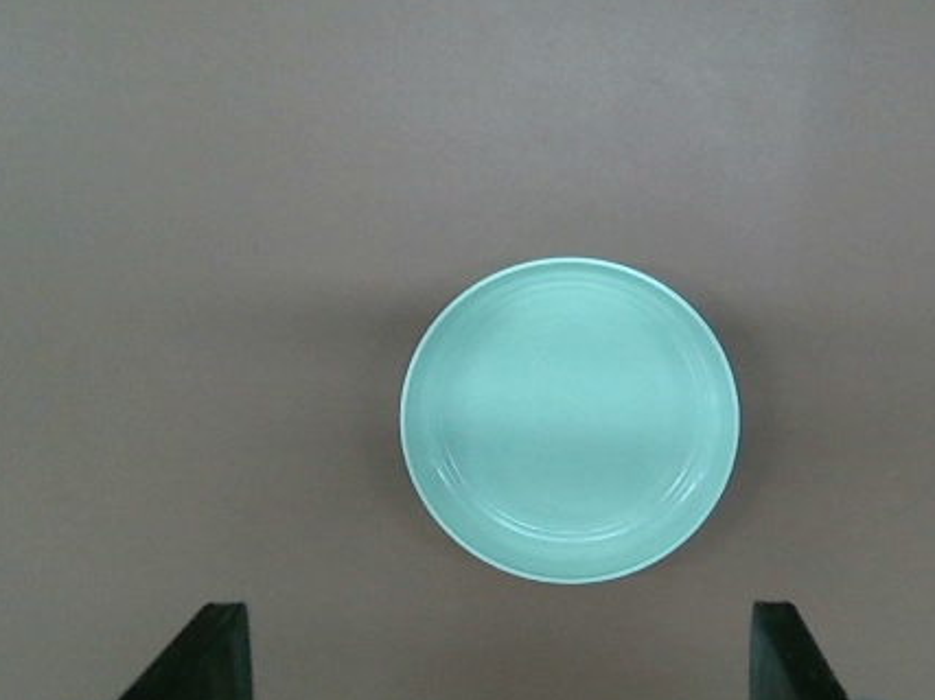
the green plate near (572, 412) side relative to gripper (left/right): Right.
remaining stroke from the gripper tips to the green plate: 348 millimeters.
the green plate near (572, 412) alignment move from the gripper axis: Right by 20 millimeters, down by 36 millimeters.
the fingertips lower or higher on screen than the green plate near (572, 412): Lower.
